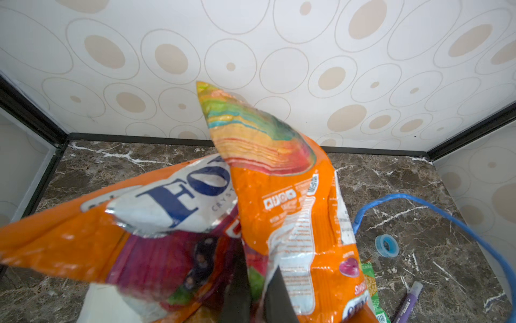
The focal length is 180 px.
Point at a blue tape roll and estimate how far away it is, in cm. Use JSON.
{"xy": [386, 245], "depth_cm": 45.2}
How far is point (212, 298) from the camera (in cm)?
8.3
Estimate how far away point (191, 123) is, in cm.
48.6
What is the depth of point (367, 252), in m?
0.444
